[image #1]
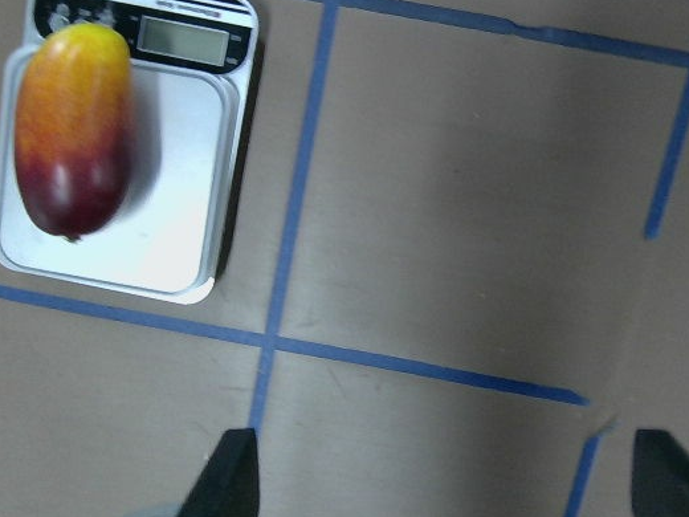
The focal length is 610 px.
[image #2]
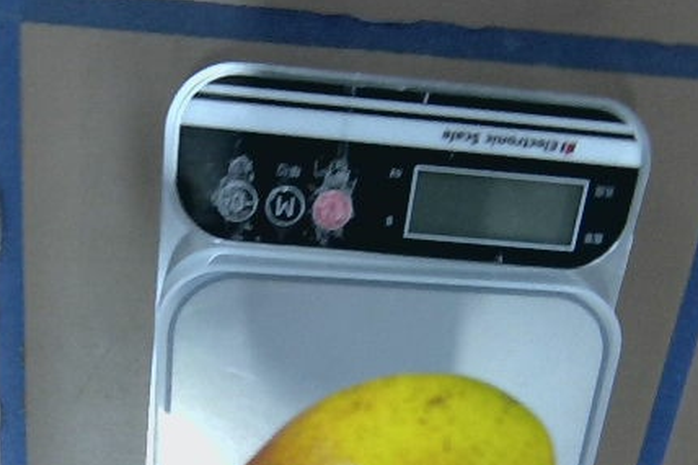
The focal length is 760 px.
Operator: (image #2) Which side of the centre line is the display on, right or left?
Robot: right
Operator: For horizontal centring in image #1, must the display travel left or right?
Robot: right
